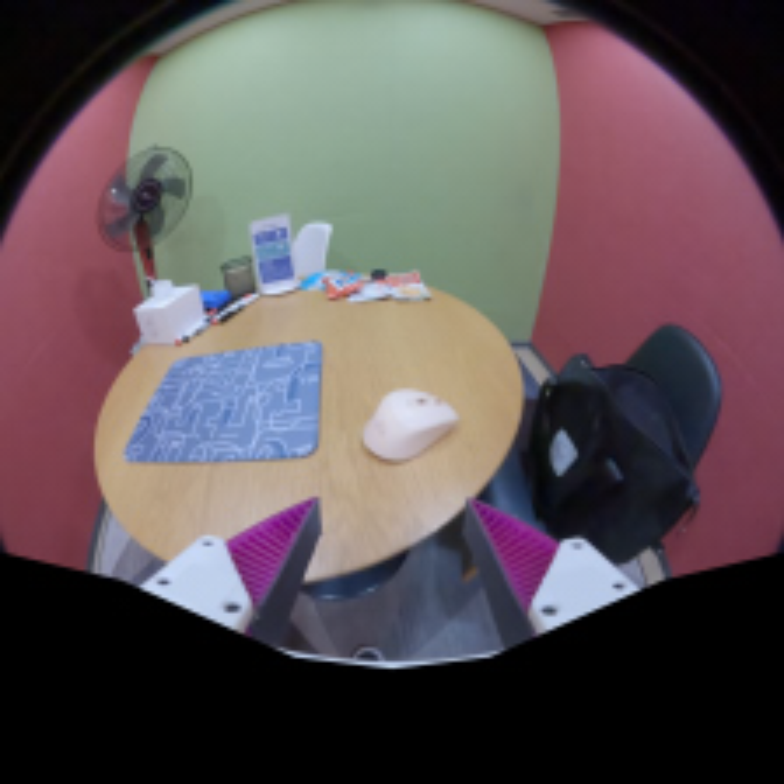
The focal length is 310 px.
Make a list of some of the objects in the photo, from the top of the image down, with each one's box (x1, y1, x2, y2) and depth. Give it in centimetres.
colorful snack packet: [301, 270, 346, 290], 75.6 cm
colorful snack packet: [326, 273, 364, 301], 67.4 cm
white tissue box: [133, 280, 203, 343], 49.4 cm
colorful snack packet: [392, 284, 430, 301], 68.1 cm
colorful snack packet: [346, 284, 392, 301], 67.9 cm
blue patterned mouse pad: [126, 343, 322, 462], 40.0 cm
black backpack: [525, 354, 700, 564], 38.3 cm
white computer mouse: [364, 388, 458, 462], 31.6 cm

